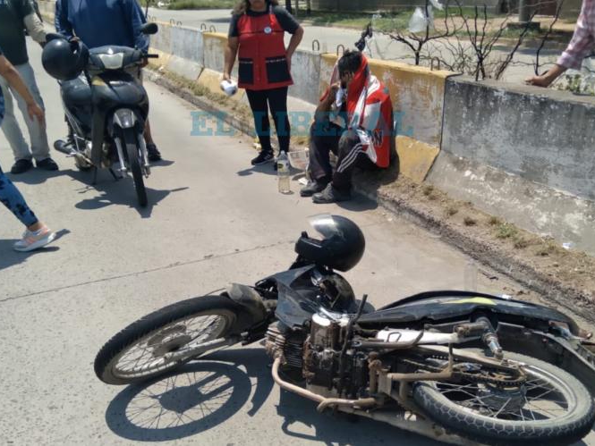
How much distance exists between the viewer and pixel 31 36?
6.47 m

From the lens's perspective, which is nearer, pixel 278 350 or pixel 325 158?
pixel 278 350

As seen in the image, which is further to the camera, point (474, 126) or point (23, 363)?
point (474, 126)

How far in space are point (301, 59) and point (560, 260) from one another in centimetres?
466

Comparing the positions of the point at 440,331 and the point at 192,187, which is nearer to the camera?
the point at 440,331

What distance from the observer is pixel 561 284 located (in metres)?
3.63

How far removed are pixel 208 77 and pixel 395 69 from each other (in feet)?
17.5

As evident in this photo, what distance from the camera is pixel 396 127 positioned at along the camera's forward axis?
5.81m

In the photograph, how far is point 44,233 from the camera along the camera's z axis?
4812 mm

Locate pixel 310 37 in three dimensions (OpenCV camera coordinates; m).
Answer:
(0.41, -5.96, 19.57)

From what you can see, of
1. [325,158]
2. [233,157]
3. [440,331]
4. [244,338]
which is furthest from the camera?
[233,157]

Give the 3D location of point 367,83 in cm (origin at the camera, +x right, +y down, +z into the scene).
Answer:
(63, -125, 543)

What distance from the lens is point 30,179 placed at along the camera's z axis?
6.56 m

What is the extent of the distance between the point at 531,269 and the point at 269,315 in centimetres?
181

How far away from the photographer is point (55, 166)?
6831mm

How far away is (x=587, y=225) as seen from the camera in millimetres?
3913

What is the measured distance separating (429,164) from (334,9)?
2667cm

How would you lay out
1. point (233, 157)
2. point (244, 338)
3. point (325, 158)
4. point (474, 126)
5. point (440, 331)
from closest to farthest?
point (440, 331) < point (244, 338) < point (474, 126) < point (325, 158) < point (233, 157)

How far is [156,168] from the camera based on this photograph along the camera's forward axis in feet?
22.4

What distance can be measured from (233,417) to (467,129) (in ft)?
10.5

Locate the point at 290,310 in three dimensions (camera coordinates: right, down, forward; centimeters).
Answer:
(-3, 41, 285)

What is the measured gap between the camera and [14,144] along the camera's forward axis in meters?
6.71

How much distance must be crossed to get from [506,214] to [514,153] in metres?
0.47
